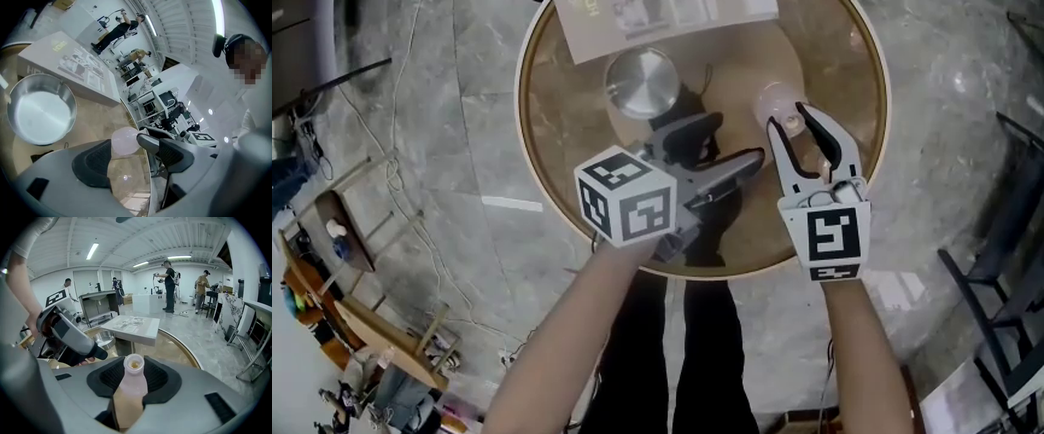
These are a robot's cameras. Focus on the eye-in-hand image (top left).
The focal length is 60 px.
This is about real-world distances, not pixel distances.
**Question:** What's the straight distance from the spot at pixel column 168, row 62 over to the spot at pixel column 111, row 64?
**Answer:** Approximately 322.0 centimeters.

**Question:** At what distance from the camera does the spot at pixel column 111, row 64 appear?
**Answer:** 217.9 centimeters or so.

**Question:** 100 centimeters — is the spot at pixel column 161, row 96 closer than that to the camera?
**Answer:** No.

